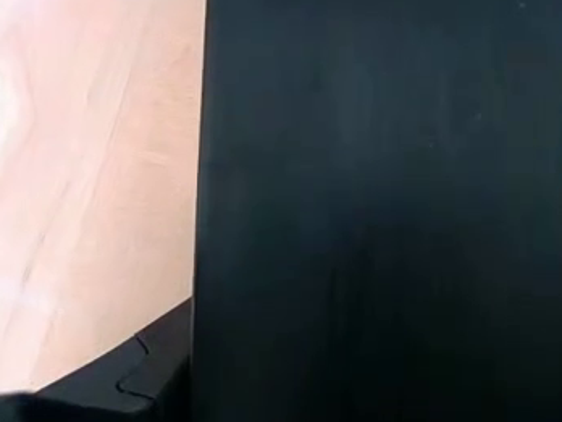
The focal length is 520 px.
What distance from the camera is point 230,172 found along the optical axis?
0.231ft

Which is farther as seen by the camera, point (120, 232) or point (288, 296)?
point (120, 232)

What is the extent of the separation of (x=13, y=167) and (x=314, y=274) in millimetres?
92

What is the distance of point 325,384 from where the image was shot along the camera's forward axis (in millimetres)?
68

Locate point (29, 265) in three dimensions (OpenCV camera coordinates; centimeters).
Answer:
(-5.7, 1.3, 12.5)

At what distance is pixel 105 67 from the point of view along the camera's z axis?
0.131 meters

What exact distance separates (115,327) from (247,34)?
0.256 feet

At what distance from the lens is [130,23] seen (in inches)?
5.21

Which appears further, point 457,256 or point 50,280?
point 50,280

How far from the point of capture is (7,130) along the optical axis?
13.1cm

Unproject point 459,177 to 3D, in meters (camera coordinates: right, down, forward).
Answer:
(0.024, -0.005, 0.069)

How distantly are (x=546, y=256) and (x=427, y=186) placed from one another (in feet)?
0.062

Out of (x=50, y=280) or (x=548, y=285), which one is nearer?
(x=548, y=285)

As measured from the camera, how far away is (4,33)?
0.135m

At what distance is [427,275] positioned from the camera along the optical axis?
6.8 cm

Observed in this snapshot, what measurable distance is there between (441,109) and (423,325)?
0.096ft

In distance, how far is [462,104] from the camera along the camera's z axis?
70 millimetres

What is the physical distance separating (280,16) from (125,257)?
73mm

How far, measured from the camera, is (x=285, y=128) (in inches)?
2.77

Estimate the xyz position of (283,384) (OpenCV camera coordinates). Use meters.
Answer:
(0.000, 0.022, 0.068)
